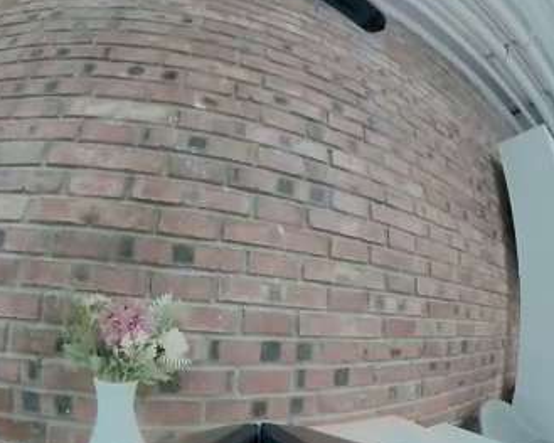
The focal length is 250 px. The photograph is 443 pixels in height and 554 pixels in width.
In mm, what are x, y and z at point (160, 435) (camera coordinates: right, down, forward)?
(-215, 378, 324)

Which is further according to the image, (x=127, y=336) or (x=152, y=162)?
(x=152, y=162)

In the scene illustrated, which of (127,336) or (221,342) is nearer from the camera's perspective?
(127,336)

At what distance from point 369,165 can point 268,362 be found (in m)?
0.603

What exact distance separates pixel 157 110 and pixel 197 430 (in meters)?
0.678

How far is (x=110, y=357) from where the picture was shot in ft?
0.794

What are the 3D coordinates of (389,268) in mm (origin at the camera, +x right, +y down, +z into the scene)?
(307, 115, 660)

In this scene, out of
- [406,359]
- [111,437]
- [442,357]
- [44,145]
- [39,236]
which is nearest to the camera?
[111,437]

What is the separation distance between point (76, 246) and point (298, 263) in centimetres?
44.5

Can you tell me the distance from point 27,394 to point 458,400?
1.232 m

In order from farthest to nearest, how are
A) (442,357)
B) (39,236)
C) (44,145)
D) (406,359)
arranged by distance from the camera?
(442,357)
(406,359)
(44,145)
(39,236)

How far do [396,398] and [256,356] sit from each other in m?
0.439

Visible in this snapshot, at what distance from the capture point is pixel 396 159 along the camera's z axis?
815mm

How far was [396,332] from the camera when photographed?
607 mm

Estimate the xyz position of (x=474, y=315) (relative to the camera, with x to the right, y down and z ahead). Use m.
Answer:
(0.754, 0.302, 0.793)

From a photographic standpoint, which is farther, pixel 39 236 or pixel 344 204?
pixel 344 204

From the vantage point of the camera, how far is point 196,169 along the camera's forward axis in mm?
530

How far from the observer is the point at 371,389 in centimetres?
52.4

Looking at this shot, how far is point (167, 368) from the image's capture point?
26.8 cm

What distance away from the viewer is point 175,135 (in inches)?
21.24

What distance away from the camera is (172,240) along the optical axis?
18.26 inches

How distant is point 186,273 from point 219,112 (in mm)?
386

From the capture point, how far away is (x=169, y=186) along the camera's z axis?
1.625ft
